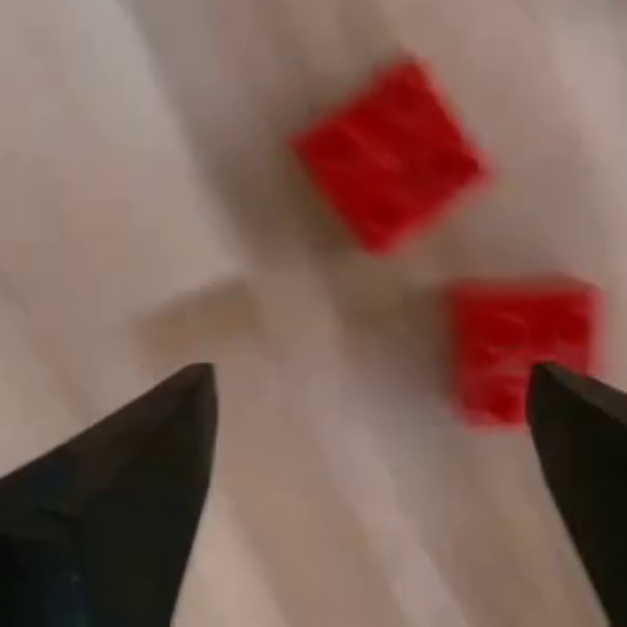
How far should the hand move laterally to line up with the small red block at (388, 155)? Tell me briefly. Looks like 0.3cm right.
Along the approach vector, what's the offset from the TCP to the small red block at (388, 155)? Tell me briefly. 3.4cm ahead.
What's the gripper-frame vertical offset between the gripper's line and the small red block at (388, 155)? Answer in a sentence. The small red block at (388, 155) is 3.4cm up.
